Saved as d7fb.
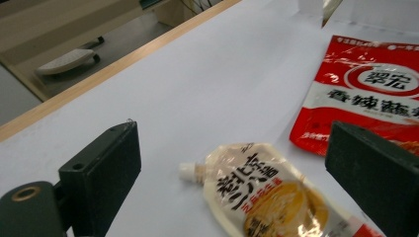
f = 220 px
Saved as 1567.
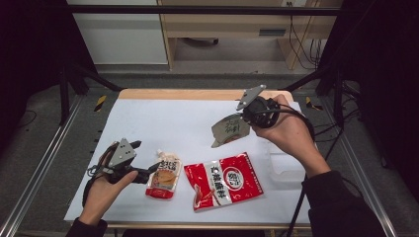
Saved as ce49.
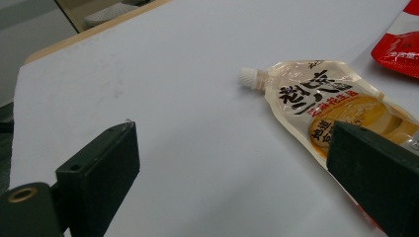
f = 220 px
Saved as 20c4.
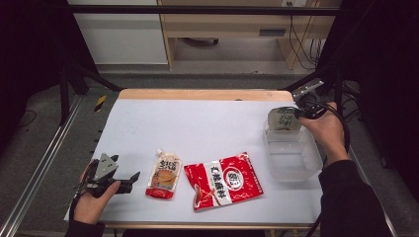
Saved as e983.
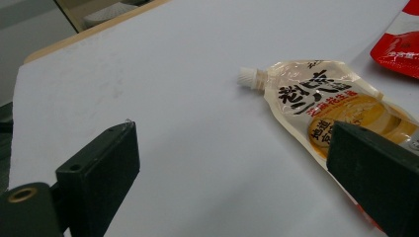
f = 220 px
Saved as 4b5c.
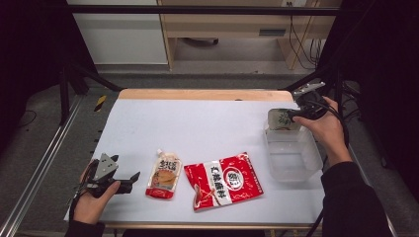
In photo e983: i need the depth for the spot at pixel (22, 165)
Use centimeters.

20.8 cm

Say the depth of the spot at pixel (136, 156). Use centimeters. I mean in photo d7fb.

9.1 cm

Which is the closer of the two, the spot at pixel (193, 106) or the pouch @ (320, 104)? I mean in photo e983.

the pouch @ (320, 104)

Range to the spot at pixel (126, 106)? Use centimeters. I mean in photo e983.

23.4 cm

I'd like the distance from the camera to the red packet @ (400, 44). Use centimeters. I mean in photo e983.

19.6 cm

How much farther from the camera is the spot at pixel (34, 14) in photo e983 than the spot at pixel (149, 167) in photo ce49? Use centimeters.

87.6 cm

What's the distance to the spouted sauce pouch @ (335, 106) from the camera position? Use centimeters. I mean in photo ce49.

16.8 cm

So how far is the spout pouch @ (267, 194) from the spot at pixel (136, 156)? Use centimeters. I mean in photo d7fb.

14.1 cm

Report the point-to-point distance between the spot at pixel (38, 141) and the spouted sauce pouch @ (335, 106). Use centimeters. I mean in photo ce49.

28.8 cm

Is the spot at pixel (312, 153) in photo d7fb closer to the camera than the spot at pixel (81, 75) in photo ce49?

yep

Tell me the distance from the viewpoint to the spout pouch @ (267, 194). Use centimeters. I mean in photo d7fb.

19.1 cm

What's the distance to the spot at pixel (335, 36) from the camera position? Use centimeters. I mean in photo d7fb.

33.0 cm

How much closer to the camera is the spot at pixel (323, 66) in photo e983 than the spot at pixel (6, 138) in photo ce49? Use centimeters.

92.5 cm

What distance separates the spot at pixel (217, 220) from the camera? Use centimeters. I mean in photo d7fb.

20.0 cm

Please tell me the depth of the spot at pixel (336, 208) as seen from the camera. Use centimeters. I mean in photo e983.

13.9 cm

